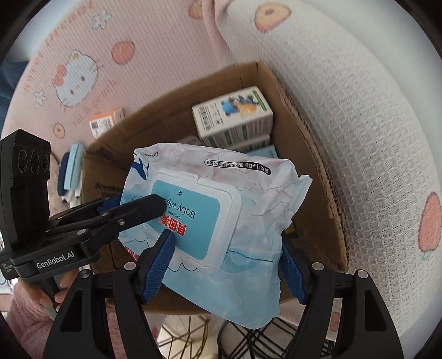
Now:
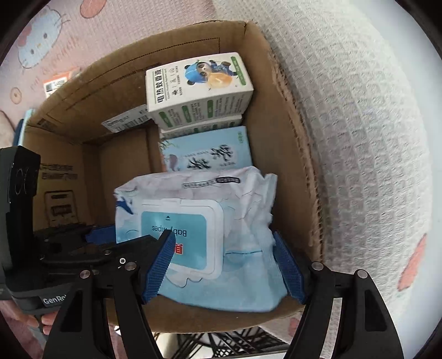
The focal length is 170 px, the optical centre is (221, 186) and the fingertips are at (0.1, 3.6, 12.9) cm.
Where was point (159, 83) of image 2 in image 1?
[205, 117]
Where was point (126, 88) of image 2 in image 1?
[175, 124]
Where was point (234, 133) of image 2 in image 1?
[266, 151]
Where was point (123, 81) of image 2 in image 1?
[173, 118]
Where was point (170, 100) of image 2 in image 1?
[215, 128]
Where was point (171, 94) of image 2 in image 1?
[215, 123]
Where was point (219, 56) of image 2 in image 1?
[244, 91]
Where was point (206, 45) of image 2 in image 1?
[231, 83]
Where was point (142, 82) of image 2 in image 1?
[189, 117]
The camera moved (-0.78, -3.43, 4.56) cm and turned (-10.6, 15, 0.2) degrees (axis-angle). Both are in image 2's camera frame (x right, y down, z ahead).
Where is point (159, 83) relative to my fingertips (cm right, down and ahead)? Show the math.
Match in image 1: (205, 117)
Lens distortion: too large to triangulate
Depth by eye ≈ 13.8 cm
Right of the camera ≈ -6.1 cm
Down from the camera ≈ -10.2 cm
Offset = (right, down, depth) − fingertips = (-6.1, -10.2, 13.8) − (0.1, 3.6, 12.9) = (-6.2, -13.8, 0.9) cm
Would closing now pinch that exact spot? no
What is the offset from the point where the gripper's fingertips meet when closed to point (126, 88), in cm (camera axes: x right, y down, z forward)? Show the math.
Match in image 1: (175, 124)
Lens distortion: too large to triangulate
Depth by eye ≈ 17.0 cm
Right of the camera ≈ -12.4 cm
Down from the camera ≈ -12.9 cm
Offset = (right, down, depth) − fingertips = (-12.4, -12.9, 17.0) − (0.1, 3.6, 12.9) = (-12.5, -16.5, 4.1) cm
Would closing now pinch that exact spot? no
